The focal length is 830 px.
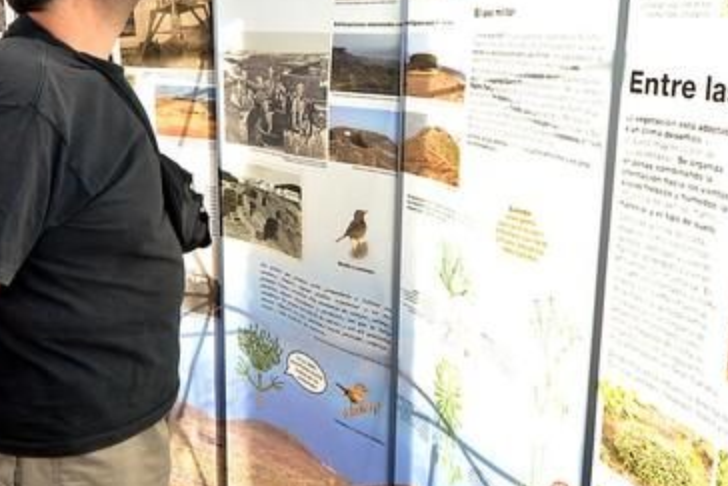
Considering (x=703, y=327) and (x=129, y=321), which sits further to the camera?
(x=129, y=321)

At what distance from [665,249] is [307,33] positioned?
1.19 meters

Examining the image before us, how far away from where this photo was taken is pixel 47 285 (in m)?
1.31

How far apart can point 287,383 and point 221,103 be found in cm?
83

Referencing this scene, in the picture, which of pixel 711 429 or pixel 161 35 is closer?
pixel 711 429

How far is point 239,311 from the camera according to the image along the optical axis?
2496 mm

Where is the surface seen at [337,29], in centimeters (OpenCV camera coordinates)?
(-7, -52, 197)

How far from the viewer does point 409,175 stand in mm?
1883

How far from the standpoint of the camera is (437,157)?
1.76 metres

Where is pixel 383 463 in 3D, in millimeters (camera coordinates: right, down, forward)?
(46, 559, 2157)

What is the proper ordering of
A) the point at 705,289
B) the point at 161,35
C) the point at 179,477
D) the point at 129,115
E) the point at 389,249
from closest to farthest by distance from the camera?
the point at 705,289, the point at 129,115, the point at 389,249, the point at 161,35, the point at 179,477

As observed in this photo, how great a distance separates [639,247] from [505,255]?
389mm

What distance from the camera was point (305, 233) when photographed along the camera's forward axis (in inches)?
86.2

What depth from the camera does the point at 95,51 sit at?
145 cm

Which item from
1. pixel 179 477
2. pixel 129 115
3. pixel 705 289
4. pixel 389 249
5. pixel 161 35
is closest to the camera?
pixel 705 289

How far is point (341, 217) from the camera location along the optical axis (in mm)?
2077

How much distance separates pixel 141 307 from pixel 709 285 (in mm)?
888

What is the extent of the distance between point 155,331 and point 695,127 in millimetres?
930

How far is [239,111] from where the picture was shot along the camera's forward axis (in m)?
2.32

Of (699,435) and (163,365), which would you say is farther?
(163,365)

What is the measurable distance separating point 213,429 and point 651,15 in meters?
2.02

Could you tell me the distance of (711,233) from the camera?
1.05m

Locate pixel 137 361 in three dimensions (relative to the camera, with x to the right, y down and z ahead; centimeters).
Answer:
(-39, 20, 143)
